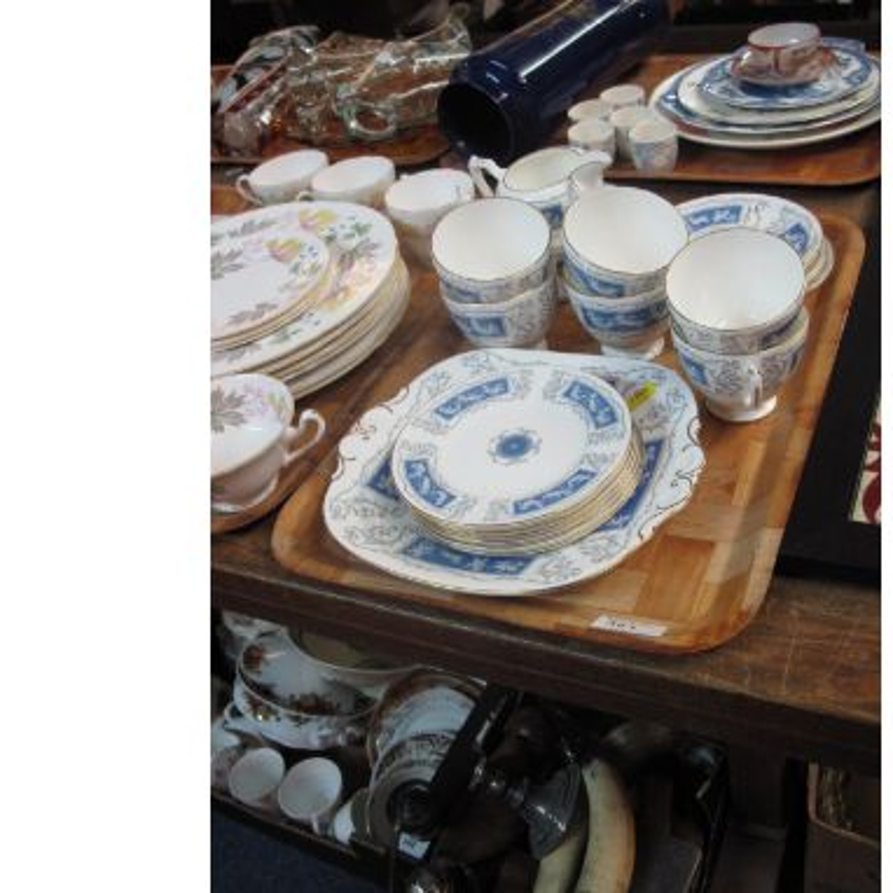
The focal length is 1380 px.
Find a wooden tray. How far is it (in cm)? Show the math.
Position in the image: (681, 552)
Endpoints: (274, 552), (798, 468)
Apparent span = √((798 − 274)² + (552 − 468)²) = 531 px
Real span ≈ 34.0 cm
Depth = focal length × real span ÷ apparent span = 1380 × 34.0 ÷ 531 = 88.4 cm
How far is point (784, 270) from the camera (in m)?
0.960
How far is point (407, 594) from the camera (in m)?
0.879
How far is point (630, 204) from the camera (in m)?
1.053
